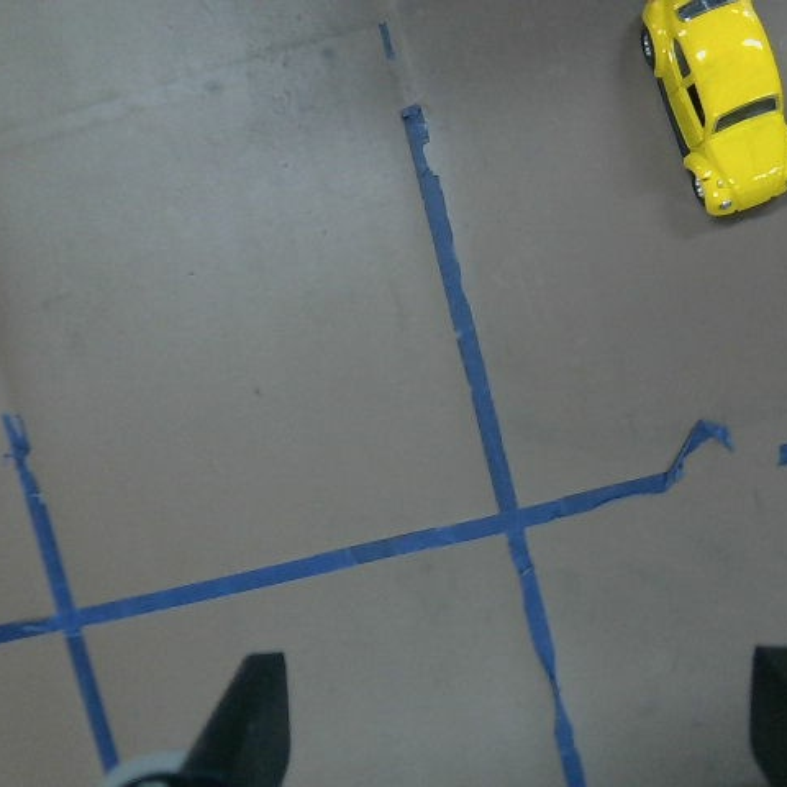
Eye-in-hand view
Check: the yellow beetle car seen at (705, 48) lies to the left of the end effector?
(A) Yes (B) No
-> B
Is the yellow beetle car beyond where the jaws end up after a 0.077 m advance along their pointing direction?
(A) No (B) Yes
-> B
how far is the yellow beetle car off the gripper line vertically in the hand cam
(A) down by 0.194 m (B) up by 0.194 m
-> B
